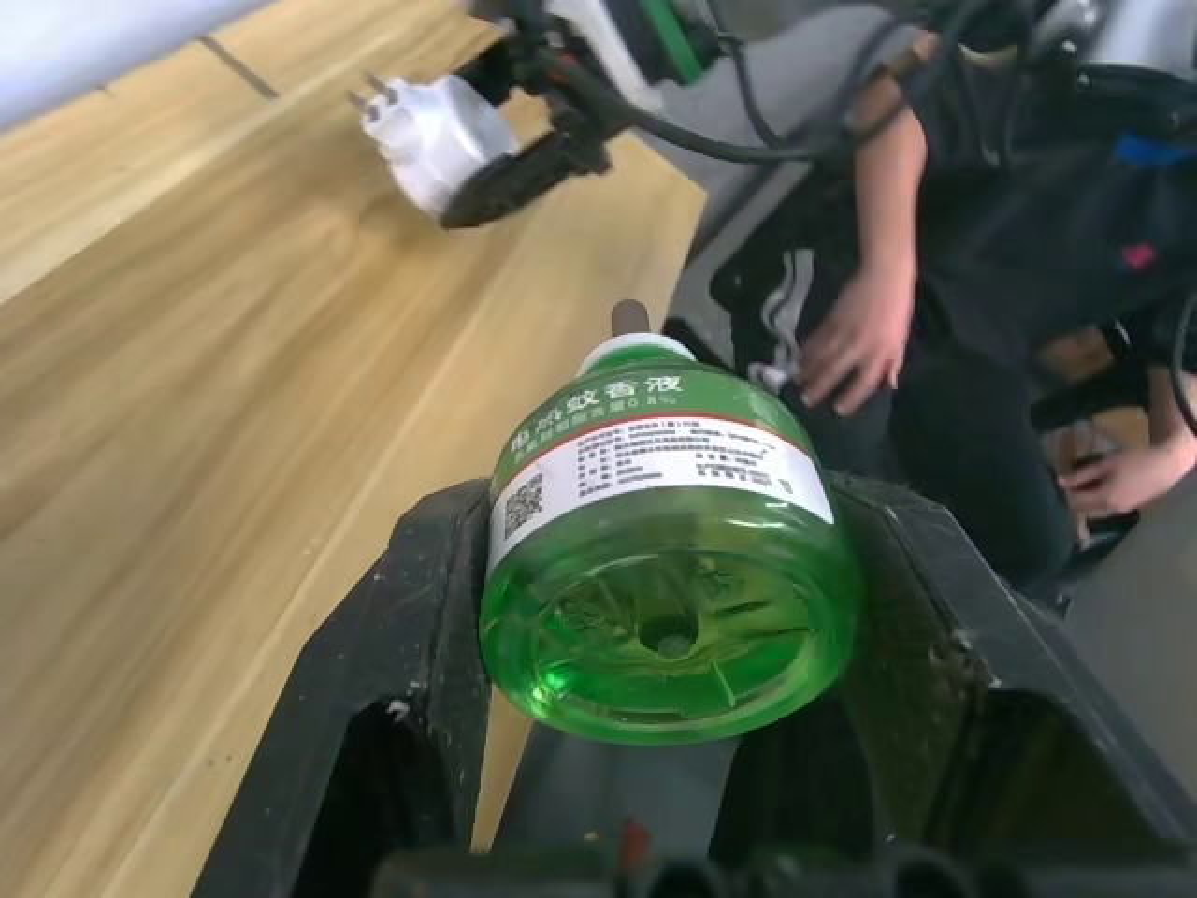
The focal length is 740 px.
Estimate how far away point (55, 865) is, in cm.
19.3
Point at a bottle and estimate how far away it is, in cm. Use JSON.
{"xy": [676, 590], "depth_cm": 7.5}
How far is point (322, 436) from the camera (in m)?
0.294
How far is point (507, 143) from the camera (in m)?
0.351
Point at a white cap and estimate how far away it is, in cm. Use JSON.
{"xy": [438, 131], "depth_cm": 32.4}
